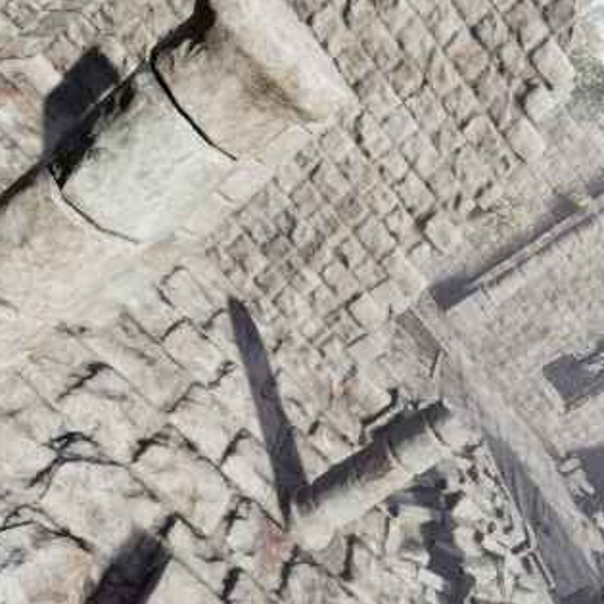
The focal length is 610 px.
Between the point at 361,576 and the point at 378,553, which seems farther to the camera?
the point at 378,553

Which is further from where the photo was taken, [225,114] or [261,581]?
[261,581]

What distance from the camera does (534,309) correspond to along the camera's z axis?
60.7 ft

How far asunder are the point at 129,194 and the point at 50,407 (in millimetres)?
4016

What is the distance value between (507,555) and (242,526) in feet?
17.5

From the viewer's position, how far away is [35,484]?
5267mm

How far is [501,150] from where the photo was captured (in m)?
7.93

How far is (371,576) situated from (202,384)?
10.2 feet

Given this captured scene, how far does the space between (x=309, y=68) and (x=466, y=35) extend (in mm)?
6555

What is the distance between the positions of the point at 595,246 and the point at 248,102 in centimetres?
1742

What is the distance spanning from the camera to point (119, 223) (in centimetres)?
235

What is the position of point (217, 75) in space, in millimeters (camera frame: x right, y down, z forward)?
(-258, -740, 2055)

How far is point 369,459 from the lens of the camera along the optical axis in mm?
6754

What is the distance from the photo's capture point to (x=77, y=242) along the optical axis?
2387 mm

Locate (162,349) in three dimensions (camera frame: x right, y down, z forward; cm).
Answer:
(-149, 52, 735)

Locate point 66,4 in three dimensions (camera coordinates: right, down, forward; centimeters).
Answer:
(-266, -349, 767)

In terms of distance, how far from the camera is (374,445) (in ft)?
22.4

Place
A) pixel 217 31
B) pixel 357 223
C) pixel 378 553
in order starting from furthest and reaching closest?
pixel 357 223
pixel 378 553
pixel 217 31

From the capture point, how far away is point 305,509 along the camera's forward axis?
23.2 ft

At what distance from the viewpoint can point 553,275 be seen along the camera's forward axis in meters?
17.6

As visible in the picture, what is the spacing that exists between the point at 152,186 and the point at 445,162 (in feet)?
21.6

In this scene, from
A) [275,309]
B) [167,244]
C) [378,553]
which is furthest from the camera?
[275,309]

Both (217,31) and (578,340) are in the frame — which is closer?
(217,31)
